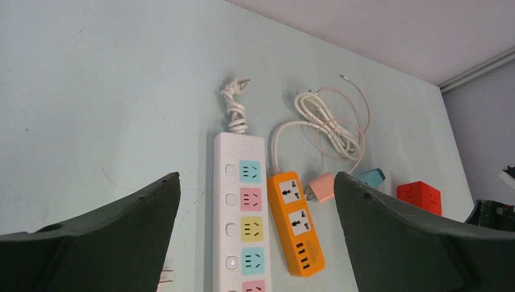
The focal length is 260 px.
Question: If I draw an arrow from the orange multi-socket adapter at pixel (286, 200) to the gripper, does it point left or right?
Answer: left

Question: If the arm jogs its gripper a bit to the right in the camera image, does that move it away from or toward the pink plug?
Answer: toward

